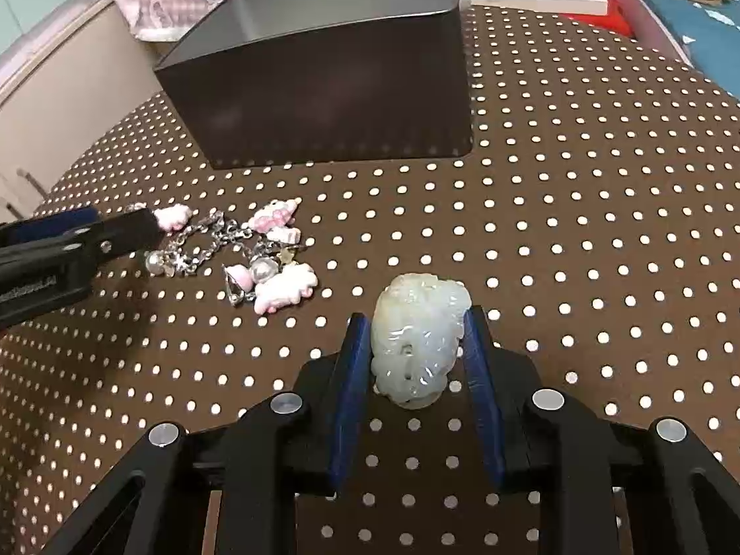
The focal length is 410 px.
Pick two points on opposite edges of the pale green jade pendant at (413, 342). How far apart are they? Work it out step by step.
True size ≈ 4.3 cm
Endpoints: (399, 406), (430, 274)
Size in pixels = √((430 − 399)² + (406 − 274)²) = 136 px
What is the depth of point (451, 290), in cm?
12.9
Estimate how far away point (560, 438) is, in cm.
6.2
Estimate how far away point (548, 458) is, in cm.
6.1
